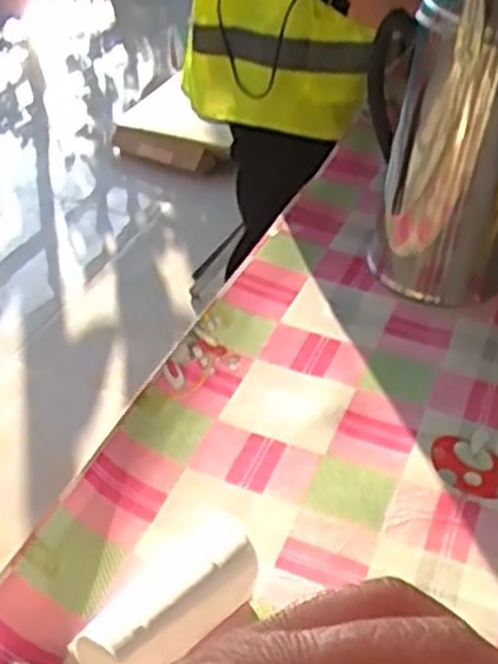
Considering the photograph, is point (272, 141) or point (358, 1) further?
point (272, 141)

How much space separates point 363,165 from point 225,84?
0.398 m

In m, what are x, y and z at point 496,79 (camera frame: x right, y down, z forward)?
(0.233, -0.237, 0.850)

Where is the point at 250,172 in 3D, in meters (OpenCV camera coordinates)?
(0.001, -0.278, 1.550)

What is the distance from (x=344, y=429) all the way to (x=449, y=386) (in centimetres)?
12.8

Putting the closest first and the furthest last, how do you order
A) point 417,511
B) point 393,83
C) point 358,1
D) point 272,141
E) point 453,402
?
point 417,511 → point 453,402 → point 393,83 → point 358,1 → point 272,141

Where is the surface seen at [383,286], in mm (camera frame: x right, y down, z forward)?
(148, -49, 975)

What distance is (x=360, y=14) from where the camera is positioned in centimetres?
135.3

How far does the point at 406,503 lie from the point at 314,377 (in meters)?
0.166

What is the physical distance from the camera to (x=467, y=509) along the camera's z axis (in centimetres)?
71.2

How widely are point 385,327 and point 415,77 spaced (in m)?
0.247

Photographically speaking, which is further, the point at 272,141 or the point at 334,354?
the point at 272,141

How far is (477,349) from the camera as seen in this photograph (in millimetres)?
889

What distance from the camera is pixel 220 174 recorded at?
2790mm

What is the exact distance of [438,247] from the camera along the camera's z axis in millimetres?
947

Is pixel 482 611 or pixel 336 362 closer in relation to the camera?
pixel 482 611

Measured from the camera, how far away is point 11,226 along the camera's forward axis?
2.763 m

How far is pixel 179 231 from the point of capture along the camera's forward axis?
2657 mm

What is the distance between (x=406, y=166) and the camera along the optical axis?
0.931 meters

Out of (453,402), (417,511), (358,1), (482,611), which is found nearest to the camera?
(482,611)

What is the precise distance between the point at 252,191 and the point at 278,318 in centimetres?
70.4

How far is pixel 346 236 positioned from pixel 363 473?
1.223 ft

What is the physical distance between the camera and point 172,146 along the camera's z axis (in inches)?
101.36
